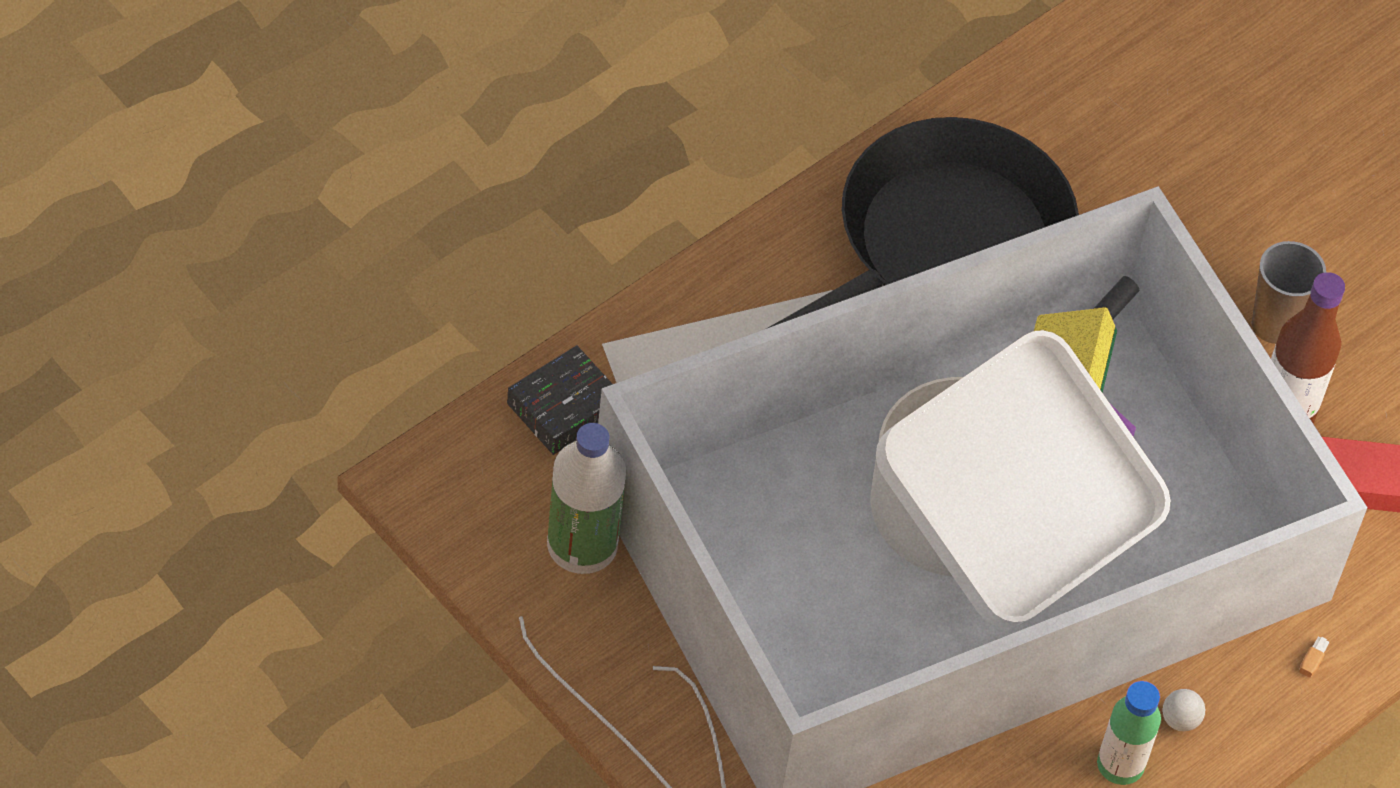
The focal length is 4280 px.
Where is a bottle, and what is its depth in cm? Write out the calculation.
Location: (586, 502)
Edge pixels: (551, 494), (622, 501)
Size in pixels = √((622 − 551)² + (501 − 494)²) = 71 px
Physical size ≈ 6.6 cm
Distance = focal length × physical size ÷ size in pixels = 4280 × 6.6 ÷ 71 = 397.9 cm
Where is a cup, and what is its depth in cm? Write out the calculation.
Location: (1283, 286)
Edge pixels: (1254, 330), (1304, 244)
Size in pixels = √((1304 − 1254)² + (330 − 244)²) = 99 px
Physical size ≈ 10.0 cm
Distance = focal length × physical size ÷ size in pixels = 4280 × 10.0 ÷ 99 = 432.3 cm
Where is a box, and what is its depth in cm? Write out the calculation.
Location: (559, 398)
Edge pixels: (527, 425), (599, 369)
Size in pixels = √((599 − 527)² + (425 − 369)²) = 91 px
Physical size ≈ 9.2 cm
Distance = focal length × physical size ÷ size in pixels = 4280 × 9.2 ÷ 91 = 432.7 cm
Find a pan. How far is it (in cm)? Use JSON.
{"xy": [943, 199], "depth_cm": 434.3}
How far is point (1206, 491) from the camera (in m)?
4.174
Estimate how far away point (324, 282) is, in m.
4.984
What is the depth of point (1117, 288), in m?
4.150
